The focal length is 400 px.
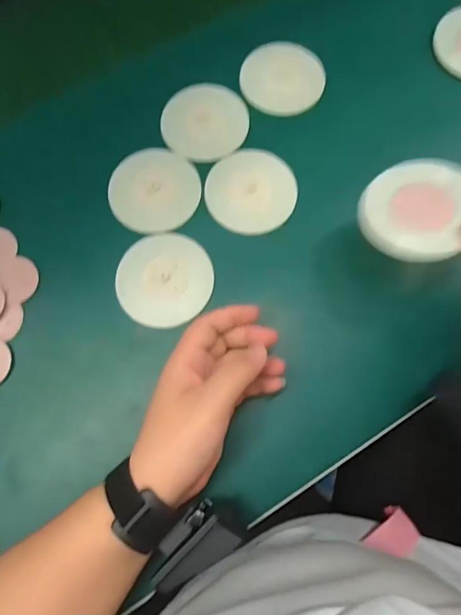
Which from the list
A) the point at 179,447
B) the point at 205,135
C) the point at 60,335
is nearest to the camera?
the point at 179,447

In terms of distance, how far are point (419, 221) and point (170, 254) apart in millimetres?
204

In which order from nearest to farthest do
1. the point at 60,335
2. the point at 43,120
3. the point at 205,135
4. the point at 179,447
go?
the point at 179,447
the point at 60,335
the point at 205,135
the point at 43,120

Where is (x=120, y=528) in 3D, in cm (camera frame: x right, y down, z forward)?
(-6.9, 13.8, 25.3)

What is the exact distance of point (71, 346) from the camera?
14.14 inches

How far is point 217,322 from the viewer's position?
1.010ft

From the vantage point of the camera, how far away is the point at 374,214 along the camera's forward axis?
311 millimetres

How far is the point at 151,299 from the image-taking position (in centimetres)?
35.4

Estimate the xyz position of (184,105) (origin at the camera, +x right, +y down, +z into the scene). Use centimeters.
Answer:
(-4.6, -20.2, 40.5)

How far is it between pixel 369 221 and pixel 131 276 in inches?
7.98

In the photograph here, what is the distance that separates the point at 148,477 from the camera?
0.852 feet

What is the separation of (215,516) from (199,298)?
176mm

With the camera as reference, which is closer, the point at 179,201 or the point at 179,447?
the point at 179,447

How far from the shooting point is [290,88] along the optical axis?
41.9 cm

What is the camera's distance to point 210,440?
26.4cm

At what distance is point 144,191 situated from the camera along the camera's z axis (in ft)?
1.236

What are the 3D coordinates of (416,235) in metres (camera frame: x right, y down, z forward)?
(0.138, -0.053, 0.301)

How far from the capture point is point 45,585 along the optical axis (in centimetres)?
25.1

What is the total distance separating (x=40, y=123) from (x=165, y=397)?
0.346 m

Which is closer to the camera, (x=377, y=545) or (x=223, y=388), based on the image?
(x=223, y=388)

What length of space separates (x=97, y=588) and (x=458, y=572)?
1.126ft

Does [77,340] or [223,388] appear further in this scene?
[77,340]

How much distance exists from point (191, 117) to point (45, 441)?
0.328 m
